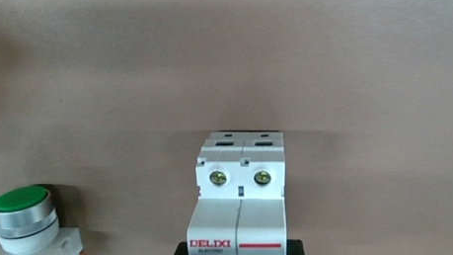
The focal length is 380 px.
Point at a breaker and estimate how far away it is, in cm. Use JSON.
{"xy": [237, 229], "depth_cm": 14.0}
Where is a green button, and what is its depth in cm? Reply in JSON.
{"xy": [27, 197], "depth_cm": 19.9}
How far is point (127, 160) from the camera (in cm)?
20.4
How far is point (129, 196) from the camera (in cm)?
21.1
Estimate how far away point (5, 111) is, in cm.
19.9
